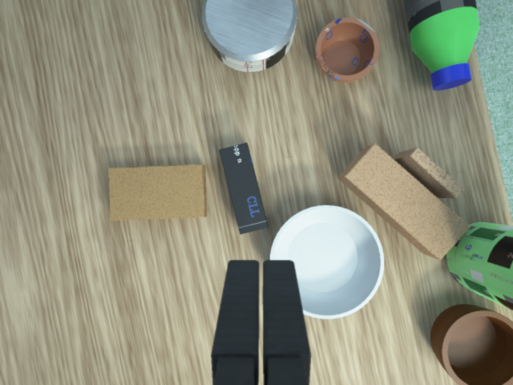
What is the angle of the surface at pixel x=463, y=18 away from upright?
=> about 84 deg
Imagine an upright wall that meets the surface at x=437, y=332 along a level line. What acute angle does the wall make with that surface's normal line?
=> about 82 deg
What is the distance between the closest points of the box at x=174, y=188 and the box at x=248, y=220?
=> about 19 mm
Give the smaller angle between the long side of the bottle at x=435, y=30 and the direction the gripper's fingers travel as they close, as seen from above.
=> about 81 deg
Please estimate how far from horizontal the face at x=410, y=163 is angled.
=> about 90 deg
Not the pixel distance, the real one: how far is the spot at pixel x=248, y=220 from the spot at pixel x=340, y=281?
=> about 106 mm
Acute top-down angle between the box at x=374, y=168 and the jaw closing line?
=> about 42 deg
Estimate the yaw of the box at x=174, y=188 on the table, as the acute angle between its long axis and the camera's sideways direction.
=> about 2 deg
